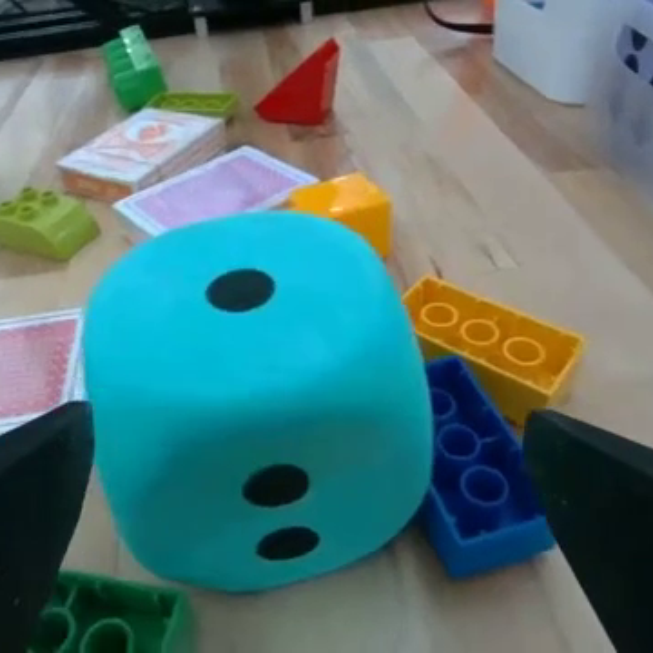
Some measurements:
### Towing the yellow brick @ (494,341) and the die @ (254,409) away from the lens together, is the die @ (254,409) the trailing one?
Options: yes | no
yes

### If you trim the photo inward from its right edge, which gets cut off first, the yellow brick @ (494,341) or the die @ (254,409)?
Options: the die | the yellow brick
the yellow brick

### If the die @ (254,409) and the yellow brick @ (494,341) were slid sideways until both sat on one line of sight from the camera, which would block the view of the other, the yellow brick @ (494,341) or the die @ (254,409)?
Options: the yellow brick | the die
the die

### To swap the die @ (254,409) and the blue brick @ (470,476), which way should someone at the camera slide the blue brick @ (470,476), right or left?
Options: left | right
left

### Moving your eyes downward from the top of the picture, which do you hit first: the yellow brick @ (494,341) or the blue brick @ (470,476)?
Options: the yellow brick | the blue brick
the yellow brick

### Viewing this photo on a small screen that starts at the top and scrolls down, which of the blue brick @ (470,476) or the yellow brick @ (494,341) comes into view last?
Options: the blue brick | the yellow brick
the blue brick

